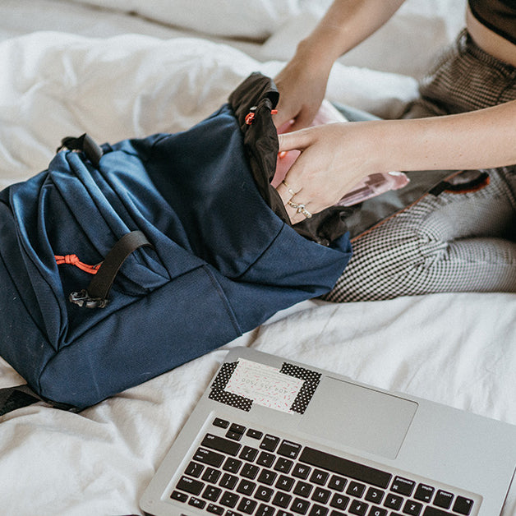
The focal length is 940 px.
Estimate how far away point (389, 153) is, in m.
1.00
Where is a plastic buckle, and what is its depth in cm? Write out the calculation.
Position in the image: (87, 300)
Edge pixels: (68, 296), (107, 304)
Size in the image = sqrt((107 - 68)^2 + (304 - 296)^2) = 40 px
Actual size ≈ 4.1 cm
Depth = focal length * actual size / size in the image = 940 * 4.1 / 40 = 96.3 cm
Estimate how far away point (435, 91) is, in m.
1.29
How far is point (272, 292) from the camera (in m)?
1.01
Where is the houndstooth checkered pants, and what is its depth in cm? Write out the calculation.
Position in the image: (444, 218)
Edge pixels: (415, 294), (489, 55)
Size in the image = sqrt((489 - 415)^2 + (294 - 55)^2) = 250 px
Actual size ≈ 31.3 cm
Depth = focal length * actual size / size in the image = 940 * 31.3 / 250 = 117.7 cm
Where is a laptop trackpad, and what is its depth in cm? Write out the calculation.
Position in the image: (358, 416)
Edge pixels: (308, 406), (407, 428)
Size in the image = sqrt((407 - 308)^2 + (428 - 406)^2) = 101 px
Actual size ≈ 10.3 cm
Depth = focal length * actual size / size in the image = 940 * 10.3 / 101 = 95.9 cm
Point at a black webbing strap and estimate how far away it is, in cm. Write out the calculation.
Position in the image: (108, 271)
Edge pixels: (82, 306), (140, 231)
Size in the image = sqrt((140 - 82)^2 + (306 - 231)^2) = 95 px
Actual size ≈ 9.7 cm
Depth = focal length * actual size / size in the image = 940 * 9.7 / 95 = 96.0 cm
